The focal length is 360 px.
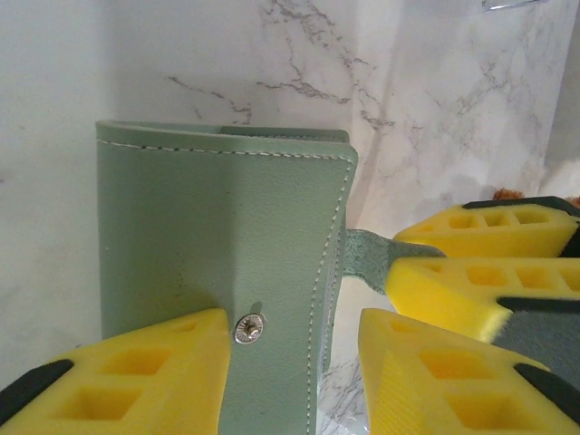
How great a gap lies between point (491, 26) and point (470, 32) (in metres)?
0.04

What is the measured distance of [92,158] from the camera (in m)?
0.08

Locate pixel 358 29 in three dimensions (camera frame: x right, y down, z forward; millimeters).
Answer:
(26, -70, 133)

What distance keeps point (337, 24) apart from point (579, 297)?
0.11 metres

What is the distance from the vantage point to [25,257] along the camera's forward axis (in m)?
0.07

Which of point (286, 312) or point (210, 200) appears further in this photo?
point (286, 312)

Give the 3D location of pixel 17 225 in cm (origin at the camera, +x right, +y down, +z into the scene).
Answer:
(-5.3, 0.2, 6.9)

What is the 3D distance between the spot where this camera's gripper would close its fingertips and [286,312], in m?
0.007

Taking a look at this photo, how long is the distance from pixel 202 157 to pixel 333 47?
0.256 feet

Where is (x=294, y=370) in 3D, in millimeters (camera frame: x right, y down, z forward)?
(2, 47, 108)

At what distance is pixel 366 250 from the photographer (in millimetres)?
141

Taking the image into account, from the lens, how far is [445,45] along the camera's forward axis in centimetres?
19.0

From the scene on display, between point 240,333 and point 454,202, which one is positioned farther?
point 454,202

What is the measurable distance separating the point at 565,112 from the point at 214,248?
25.14 inches

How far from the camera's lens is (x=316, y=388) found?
4.55 inches

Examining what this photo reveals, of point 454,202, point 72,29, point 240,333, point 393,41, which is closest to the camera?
point 72,29

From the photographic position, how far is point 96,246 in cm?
8.1

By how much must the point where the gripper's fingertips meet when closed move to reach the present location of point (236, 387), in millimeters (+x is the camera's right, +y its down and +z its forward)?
(-15, 18, 3)

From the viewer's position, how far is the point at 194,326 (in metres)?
0.08

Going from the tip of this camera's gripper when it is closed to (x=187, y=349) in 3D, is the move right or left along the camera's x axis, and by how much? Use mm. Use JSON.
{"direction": "left", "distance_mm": 21}

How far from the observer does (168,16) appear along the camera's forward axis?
81 millimetres

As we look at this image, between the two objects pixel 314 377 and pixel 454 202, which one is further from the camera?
pixel 454 202

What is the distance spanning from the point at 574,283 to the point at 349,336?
0.334 feet

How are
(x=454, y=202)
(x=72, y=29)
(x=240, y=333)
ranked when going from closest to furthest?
(x=72, y=29), (x=240, y=333), (x=454, y=202)

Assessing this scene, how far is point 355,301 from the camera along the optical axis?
17.6cm

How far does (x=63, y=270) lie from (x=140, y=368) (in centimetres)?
2.7

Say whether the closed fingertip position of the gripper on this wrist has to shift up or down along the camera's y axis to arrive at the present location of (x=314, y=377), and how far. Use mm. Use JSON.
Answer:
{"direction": "down", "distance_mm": 22}
